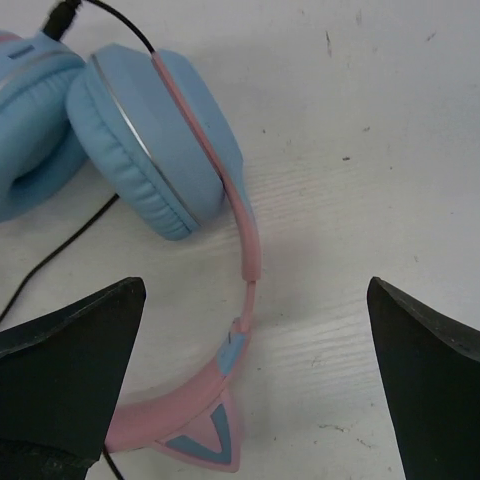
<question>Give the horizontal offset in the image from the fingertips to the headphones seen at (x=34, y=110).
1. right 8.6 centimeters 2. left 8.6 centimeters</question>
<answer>2</answer>
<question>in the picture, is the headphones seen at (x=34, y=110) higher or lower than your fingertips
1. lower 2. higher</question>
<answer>2</answer>
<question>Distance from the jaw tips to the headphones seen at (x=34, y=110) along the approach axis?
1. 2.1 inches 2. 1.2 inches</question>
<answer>1</answer>
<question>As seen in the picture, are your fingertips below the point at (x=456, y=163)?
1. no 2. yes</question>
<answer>2</answer>
